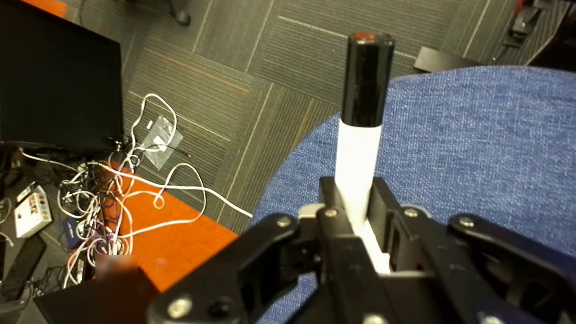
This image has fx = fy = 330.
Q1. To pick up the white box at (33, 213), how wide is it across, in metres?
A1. 0.219 meters.

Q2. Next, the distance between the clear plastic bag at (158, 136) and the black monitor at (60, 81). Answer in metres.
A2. 0.372 meters.

